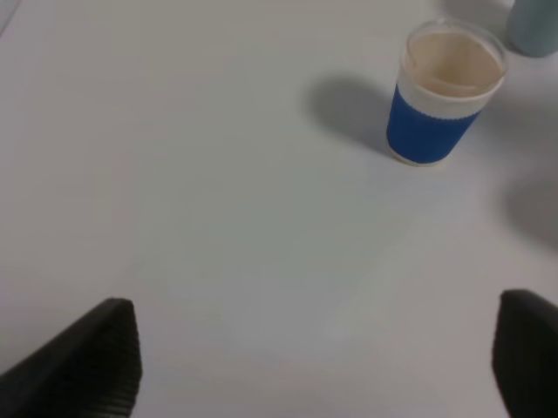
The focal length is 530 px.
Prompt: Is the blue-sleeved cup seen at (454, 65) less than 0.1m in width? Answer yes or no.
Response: Yes

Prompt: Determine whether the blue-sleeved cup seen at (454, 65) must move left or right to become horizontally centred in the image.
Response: Left

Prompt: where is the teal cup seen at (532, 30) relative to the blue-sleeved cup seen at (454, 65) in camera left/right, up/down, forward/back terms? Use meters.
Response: Right: 0.103m, up: 0.059m and forward: 0.102m

